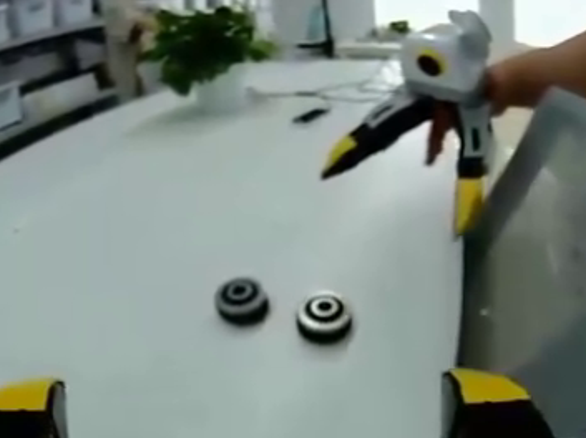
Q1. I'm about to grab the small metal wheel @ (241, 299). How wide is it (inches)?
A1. 1.6 inches

